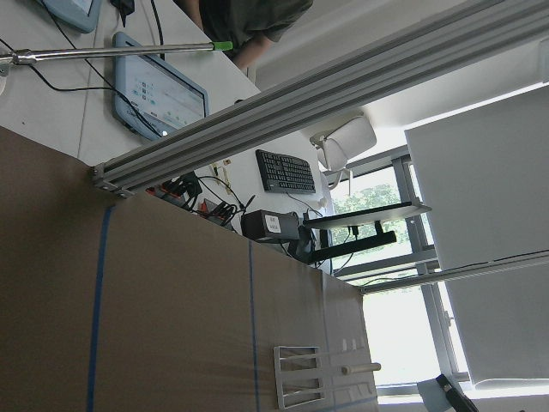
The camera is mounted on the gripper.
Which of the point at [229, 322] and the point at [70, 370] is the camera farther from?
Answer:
The point at [229, 322]
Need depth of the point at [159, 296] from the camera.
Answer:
~66.1 cm
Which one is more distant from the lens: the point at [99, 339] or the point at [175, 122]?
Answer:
The point at [175, 122]
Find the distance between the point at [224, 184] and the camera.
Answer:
~111.1 cm
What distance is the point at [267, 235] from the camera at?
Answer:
~111.5 cm
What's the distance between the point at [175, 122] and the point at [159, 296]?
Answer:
~45.1 cm
